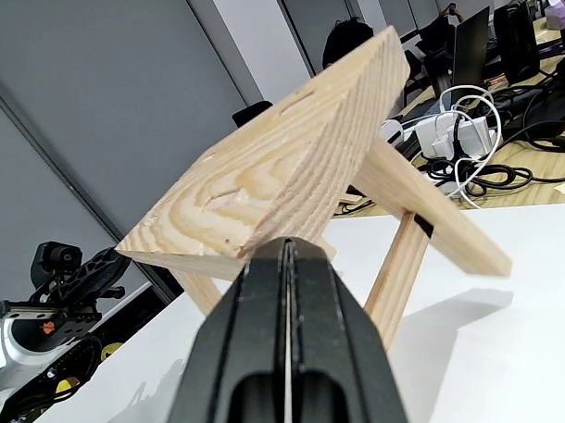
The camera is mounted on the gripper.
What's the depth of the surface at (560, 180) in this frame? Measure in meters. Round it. 0.38 m.
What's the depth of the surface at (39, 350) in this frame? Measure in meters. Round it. 0.28 m.
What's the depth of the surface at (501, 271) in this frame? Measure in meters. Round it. 0.22 m.
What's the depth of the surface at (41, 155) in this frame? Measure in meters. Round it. 1.30 m.
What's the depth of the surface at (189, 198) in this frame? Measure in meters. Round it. 0.20 m.
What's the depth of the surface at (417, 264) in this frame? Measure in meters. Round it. 0.19 m.
